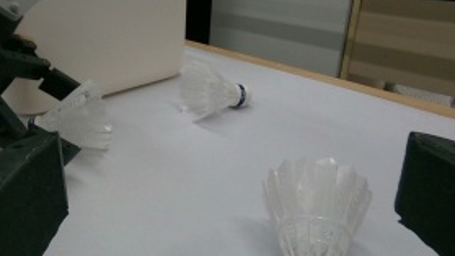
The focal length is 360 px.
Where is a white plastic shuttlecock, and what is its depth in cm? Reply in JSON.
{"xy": [209, 93], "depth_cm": 37.2}
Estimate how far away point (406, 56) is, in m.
1.318
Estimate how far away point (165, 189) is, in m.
0.265
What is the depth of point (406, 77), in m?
1.342
